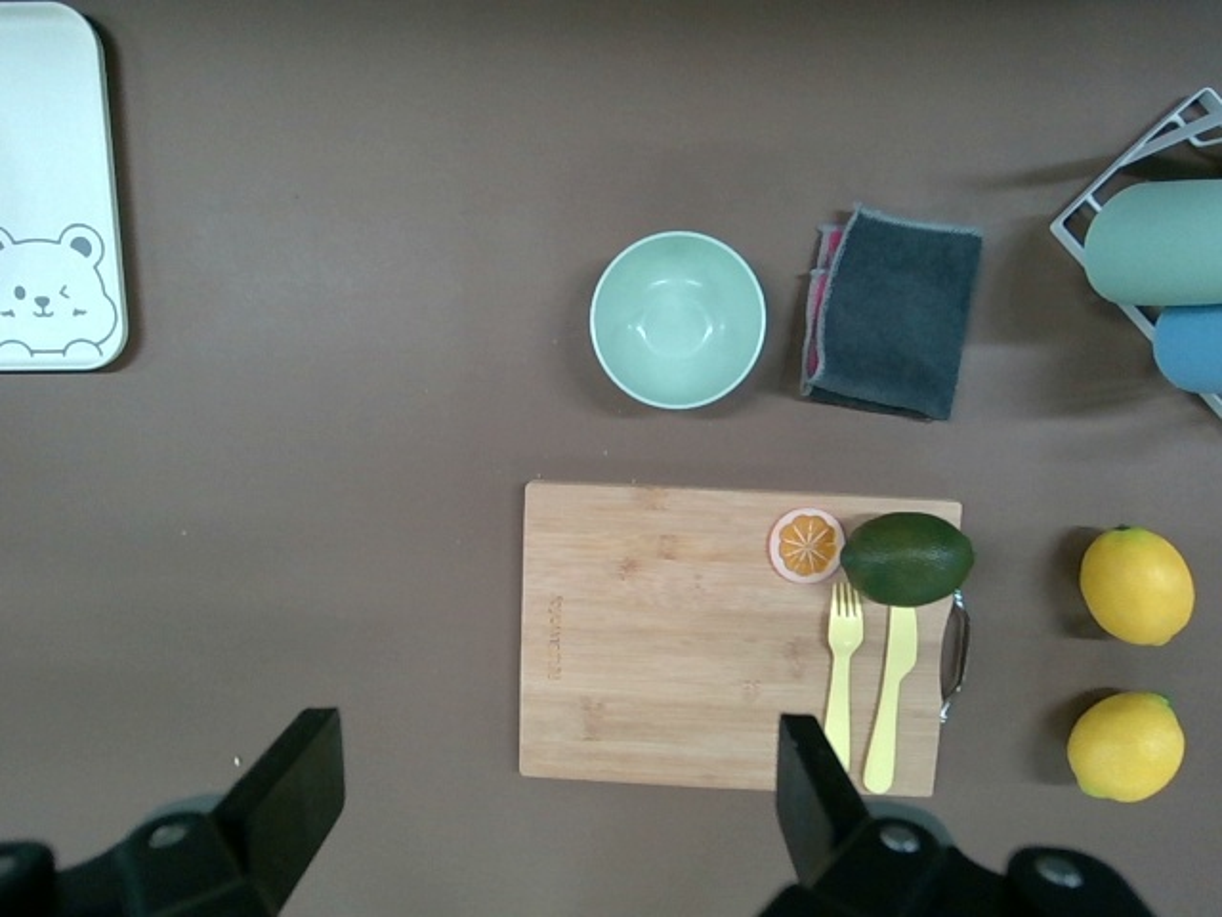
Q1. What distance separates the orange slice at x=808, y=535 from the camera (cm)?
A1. 55.5 centimetres

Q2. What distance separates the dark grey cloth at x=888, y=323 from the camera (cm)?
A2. 53.4 centimetres

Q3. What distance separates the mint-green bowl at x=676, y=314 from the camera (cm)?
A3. 54.7 centimetres

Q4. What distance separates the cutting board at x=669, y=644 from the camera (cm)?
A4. 57.4 centimetres

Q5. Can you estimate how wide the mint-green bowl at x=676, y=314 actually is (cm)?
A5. 12.3 centimetres

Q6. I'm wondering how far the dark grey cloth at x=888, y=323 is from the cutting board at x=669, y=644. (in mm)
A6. 291 millimetres

